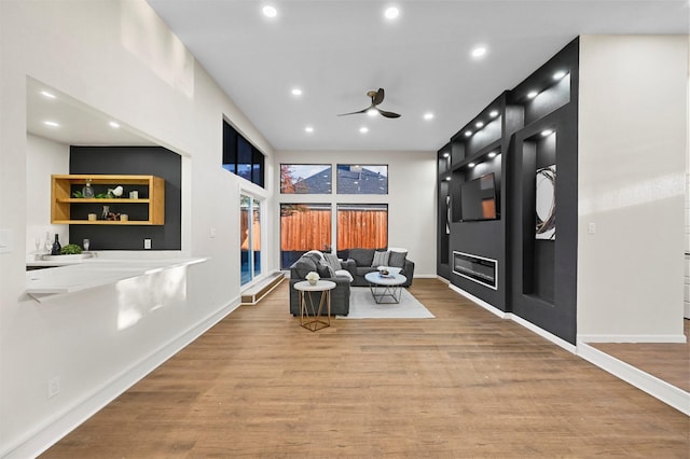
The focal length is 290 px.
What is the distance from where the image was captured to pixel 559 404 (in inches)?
88.7

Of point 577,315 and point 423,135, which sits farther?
point 423,135

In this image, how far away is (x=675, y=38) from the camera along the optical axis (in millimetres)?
3123

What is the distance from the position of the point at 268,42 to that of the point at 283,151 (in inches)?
184

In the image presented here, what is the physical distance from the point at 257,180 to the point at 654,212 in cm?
644

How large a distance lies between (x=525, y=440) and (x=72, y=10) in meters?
4.11

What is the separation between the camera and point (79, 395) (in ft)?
6.69

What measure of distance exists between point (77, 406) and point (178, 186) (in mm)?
2333

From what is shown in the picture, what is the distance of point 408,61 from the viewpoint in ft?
11.8

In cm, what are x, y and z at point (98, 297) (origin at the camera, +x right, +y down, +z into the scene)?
(-189, 52, 224)

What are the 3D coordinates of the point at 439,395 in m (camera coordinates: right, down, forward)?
(0.76, 1.35, 2.36)

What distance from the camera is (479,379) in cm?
262

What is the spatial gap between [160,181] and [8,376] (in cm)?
231

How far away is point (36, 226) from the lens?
3.24 m

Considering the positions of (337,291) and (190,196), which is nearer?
(190,196)

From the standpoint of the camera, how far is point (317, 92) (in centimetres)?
438

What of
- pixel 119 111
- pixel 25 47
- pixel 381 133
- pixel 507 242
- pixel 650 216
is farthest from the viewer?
pixel 381 133

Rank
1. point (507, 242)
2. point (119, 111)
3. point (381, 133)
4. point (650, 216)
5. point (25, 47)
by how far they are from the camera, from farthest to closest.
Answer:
1. point (381, 133)
2. point (507, 242)
3. point (650, 216)
4. point (119, 111)
5. point (25, 47)

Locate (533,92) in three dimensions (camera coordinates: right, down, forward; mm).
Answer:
(2544, -1859, 3949)

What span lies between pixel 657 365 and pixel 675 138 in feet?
7.64

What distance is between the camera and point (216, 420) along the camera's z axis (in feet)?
6.76

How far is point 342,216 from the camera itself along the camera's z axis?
7961 millimetres
